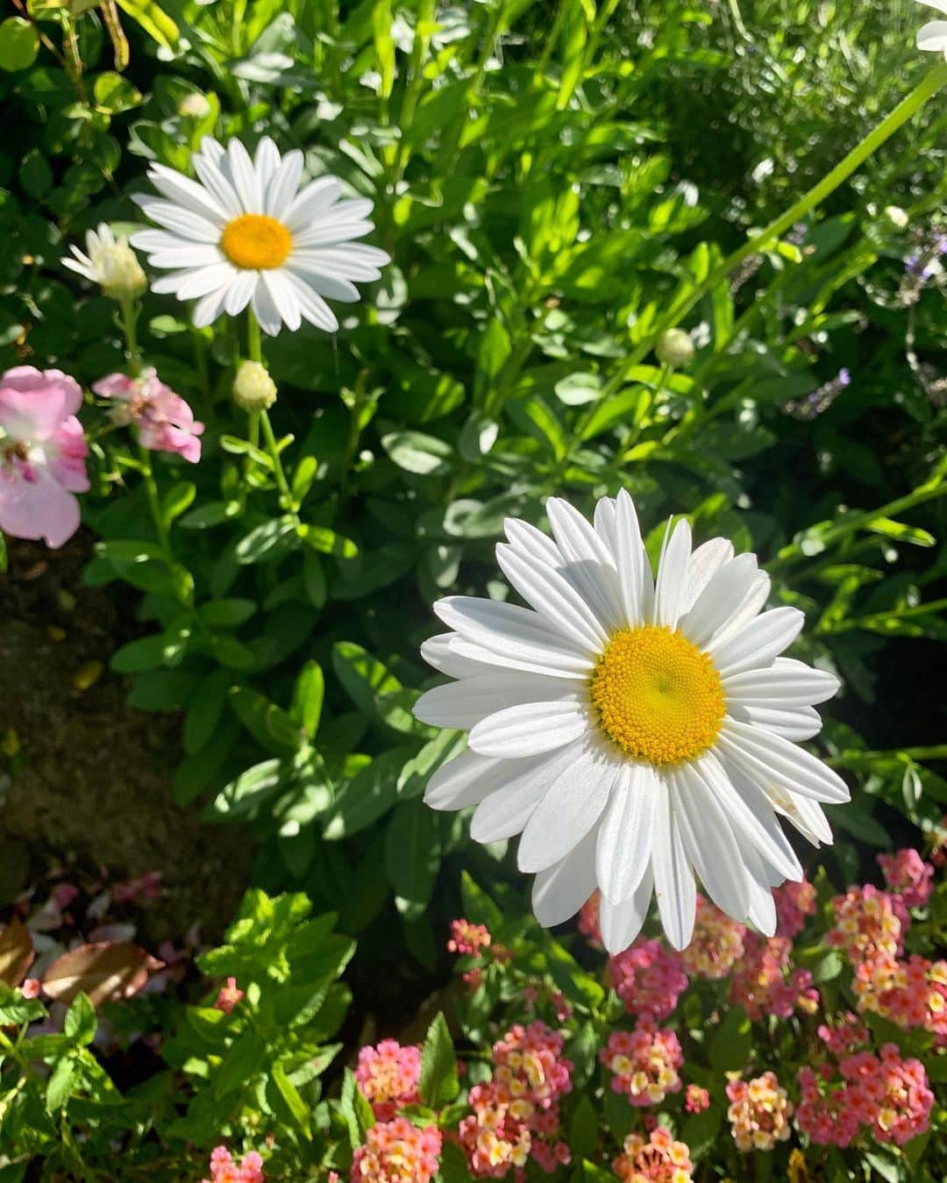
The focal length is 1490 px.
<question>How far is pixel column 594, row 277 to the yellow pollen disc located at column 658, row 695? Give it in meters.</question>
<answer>0.172</answer>
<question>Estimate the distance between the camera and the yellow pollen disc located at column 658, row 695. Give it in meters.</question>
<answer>0.290</answer>
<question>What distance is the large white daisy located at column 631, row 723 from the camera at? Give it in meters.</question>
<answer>0.285</answer>
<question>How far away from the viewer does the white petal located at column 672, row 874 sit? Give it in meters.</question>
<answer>0.281</answer>
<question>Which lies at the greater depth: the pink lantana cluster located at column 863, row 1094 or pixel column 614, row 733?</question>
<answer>pink lantana cluster located at column 863, row 1094</answer>
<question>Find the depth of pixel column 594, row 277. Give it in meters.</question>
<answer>0.422</answer>
